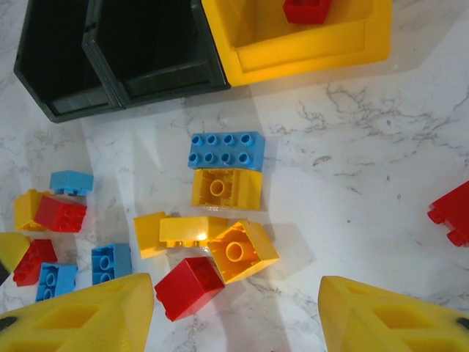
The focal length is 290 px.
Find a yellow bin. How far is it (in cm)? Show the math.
Pixel: (293, 44)
Edge pixels: (215, 43), (390, 43)
Size in the image = 390 - 215 = 175 px
Actual size ≈ 12.3 cm
Depth = focal length · actual size / size in the image = 290 · 12.3 / 175 = 20.4 cm
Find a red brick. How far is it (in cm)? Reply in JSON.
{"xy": [188, 286], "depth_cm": 21.7}
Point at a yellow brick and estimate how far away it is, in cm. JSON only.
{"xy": [242, 251], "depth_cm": 19.4}
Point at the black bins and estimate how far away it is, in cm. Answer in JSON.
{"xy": [146, 44], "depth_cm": 31.2}
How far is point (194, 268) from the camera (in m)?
0.22
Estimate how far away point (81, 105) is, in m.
0.32
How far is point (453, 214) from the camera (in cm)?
16.9
